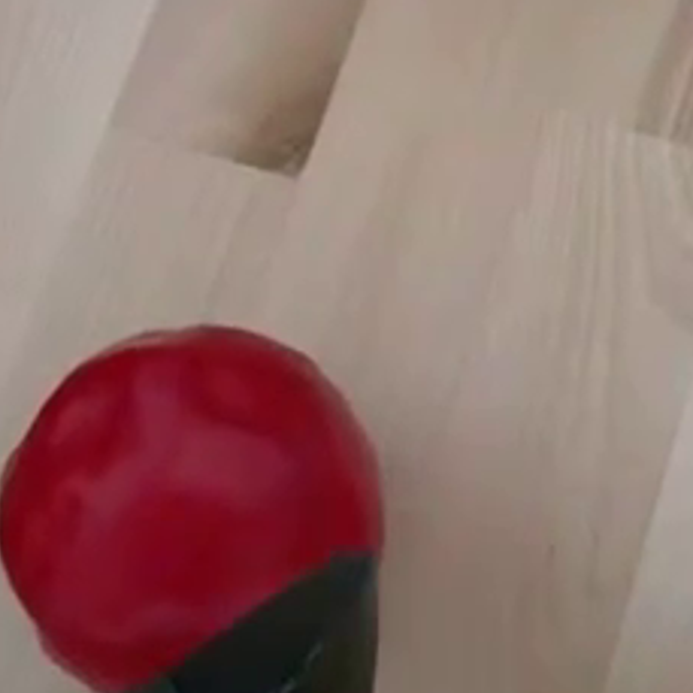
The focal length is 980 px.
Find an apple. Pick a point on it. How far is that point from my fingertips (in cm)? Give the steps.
Where the fingertips would meet: pixel (574, 584), depth: about 10.9 cm
Apple: pixel (189, 497), depth: about 14.9 cm
Forward = object depth - fingertip depth = 14.9 - 10.9 = 4.0 cm
Right of the fingertips: about -5.5 cm
Down from the fingertips: about -0.6 cm
Distance = sqrt(forward^2 + right^2 + down^2) = sqrt(4.0^2 + (-5.5)^2 + (-0.6)^2) = 6.8 cm
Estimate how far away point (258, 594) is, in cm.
14.9
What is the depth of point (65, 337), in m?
0.211
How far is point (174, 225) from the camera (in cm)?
21.4
